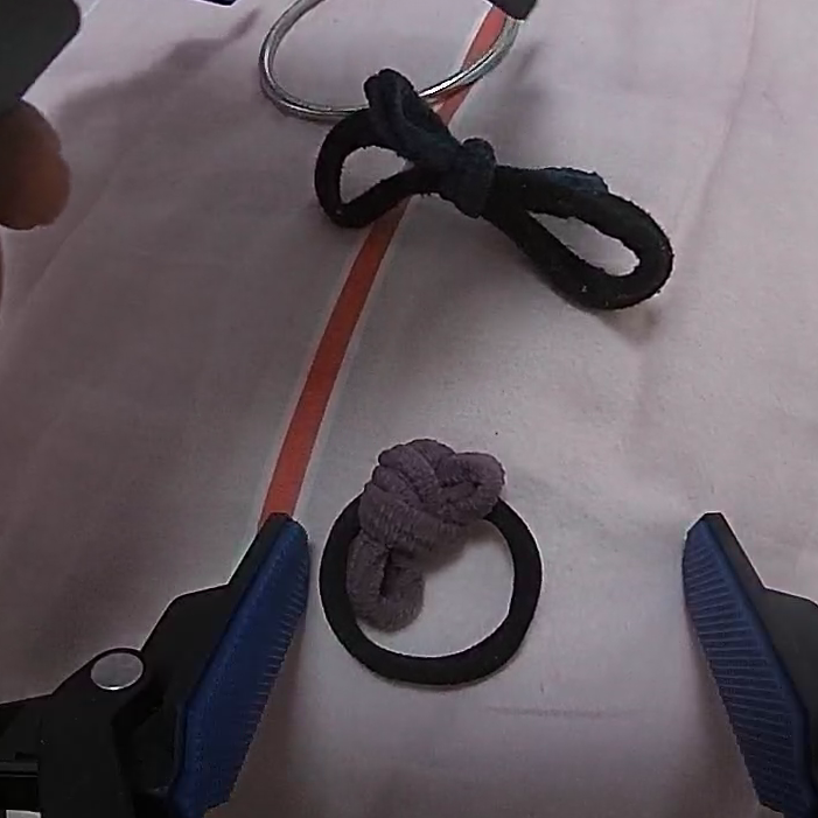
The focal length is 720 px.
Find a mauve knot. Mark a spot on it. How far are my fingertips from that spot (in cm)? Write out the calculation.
Where the fingertips would meet: at (503, 563), depth ≈ 12.9 cm
Mauve knot: at (424, 493), depth ≈ 10.8 cm
Ahead = object depth − fingertip depth = 10.8 − 12.9 = -2.1 cm
Right of the fingertips ≈ -1.2 cm
Down from the fingertips ≈ -1.7 cm
Straight-line distance = √(ahead² + right² + down²) = √((-2.1)² + (-1.2)² + (-1.7)²) = 3.0 cm
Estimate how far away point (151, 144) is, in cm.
17.0
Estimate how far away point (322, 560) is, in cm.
11.4
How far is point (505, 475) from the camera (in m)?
0.121
